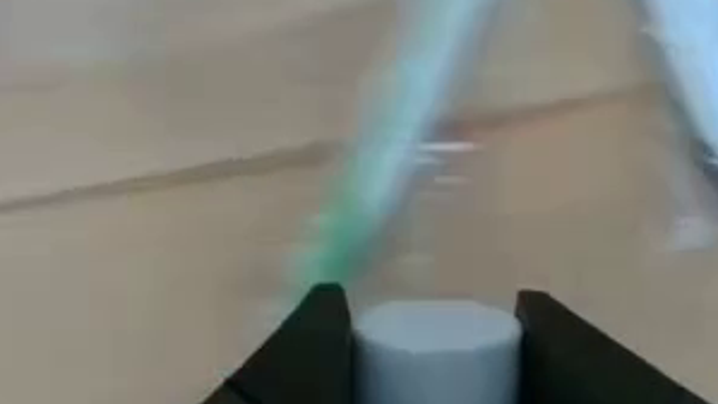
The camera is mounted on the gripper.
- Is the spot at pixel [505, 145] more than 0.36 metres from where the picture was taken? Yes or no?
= No.
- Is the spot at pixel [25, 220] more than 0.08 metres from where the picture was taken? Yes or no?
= Yes.
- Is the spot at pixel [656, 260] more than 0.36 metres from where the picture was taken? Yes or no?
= No.
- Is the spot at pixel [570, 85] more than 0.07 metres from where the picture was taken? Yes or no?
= Yes.
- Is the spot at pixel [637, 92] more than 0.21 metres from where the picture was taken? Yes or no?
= No.
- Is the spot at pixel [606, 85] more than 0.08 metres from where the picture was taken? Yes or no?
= Yes.
